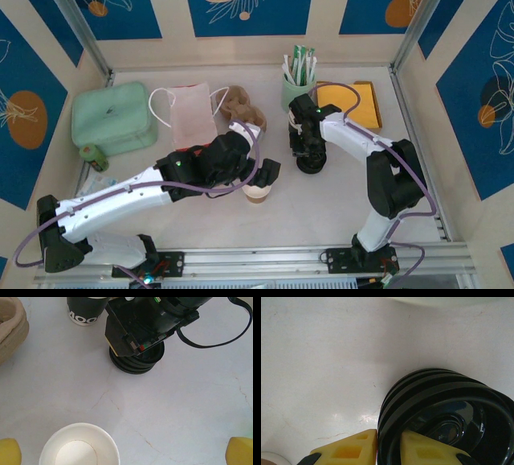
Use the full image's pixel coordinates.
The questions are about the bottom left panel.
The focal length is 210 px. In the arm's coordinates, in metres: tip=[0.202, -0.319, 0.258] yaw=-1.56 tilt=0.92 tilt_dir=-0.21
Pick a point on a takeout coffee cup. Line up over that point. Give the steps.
Takeout coffee cup: pixel (80, 460)
Going straight down, the gripper lands at: (79, 463)
Gap right in the picture ~ 0.000 m
Gap up in the picture ~ 0.003 m
Picture right, in the arm's axes = (cos(yaw), sin(yaw)) = (cos(-1.56), sin(-1.56)) = (0.011, -1.000)
Picture up, in the arm's axes = (-sin(yaw), cos(yaw)) = (1.000, 0.011)
Move = gap right * picture right + gap up * picture up = 0.000 * (0.011, -1.000) + 0.003 * (1.000, 0.011) = (0.003, 0.000) m
Target = tip + move = (0.202, -0.319) + (0.003, 0.000) = (0.205, -0.319) m
Length of the move = sqrt(0.003**2 + 0.000**2) = 0.003 m
Already lined up (within 0.02 m)? 0.003 < 0.02, so yes
